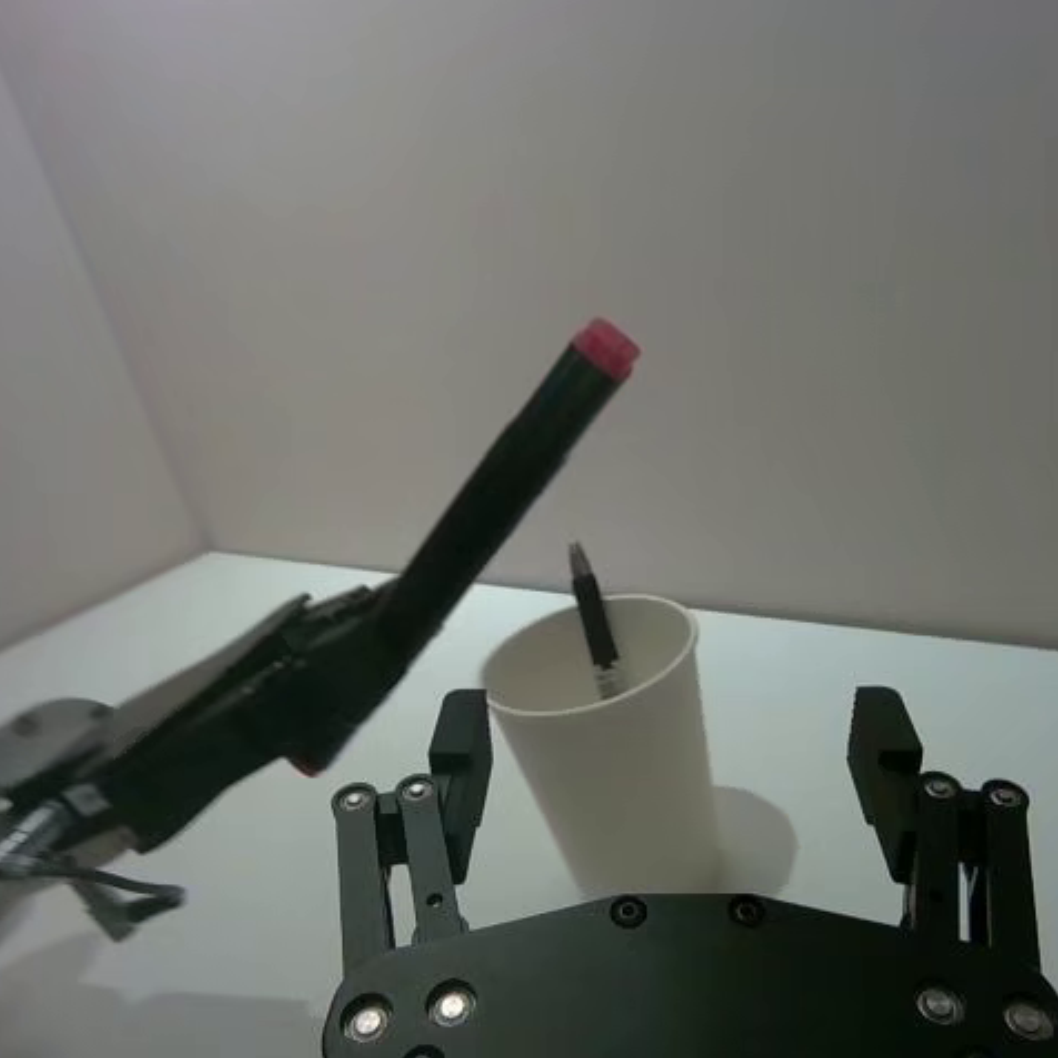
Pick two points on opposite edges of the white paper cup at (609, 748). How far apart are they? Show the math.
True size ≈ 7.3 cm
Edges: (517, 757), (705, 739)
Size in pixels = √((705 - 517)² + (757 - 739)²) = 189 px
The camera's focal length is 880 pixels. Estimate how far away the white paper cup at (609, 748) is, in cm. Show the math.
Distance from the camera = focal length × true size / size in pixels = 880 × 7.3 / 189 = 34.0 cm
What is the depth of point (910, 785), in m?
0.154
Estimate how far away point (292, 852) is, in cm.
45.4
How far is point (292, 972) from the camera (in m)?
0.381
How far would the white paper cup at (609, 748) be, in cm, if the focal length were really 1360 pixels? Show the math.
Distance from the camera = focal length × true size / size in pixels = 1360 × 7.3 / 189 = 52.5 cm
